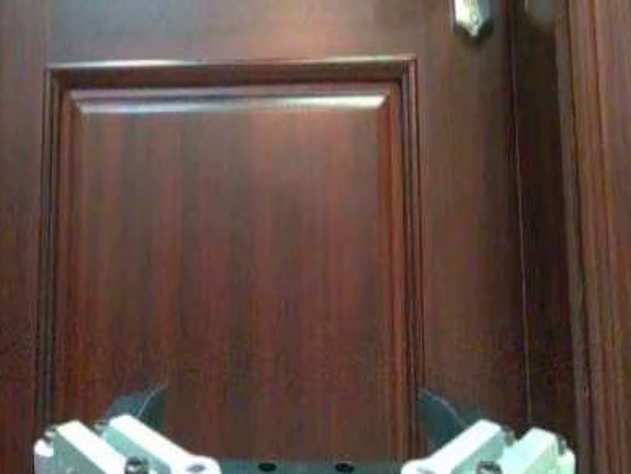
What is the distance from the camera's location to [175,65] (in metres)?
0.61

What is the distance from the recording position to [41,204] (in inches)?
23.02

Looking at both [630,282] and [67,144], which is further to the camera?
[67,144]

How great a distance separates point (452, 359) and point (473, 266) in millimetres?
84

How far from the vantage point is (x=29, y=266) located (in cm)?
57.7

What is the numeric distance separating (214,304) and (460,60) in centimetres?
36.2

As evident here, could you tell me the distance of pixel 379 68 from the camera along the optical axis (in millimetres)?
631

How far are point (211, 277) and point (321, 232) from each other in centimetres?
13.3

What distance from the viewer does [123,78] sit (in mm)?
605

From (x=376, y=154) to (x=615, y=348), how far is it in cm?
27.9

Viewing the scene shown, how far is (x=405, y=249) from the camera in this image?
0.62 m

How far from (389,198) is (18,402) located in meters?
0.46

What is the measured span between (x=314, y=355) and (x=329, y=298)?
0.167ft

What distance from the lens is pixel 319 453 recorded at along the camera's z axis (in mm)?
591

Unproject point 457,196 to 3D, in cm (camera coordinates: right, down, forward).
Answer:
(16.3, -3.6, 62.5)

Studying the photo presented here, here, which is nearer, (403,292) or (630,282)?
(630,282)

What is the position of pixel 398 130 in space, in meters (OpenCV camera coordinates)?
(0.097, -0.095, 0.627)

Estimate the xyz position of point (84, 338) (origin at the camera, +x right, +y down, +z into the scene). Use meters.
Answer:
(-0.263, 0.087, 0.578)

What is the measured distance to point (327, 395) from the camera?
23.53 inches

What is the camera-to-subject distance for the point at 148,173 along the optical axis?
0.60 metres

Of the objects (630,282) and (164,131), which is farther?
(164,131)
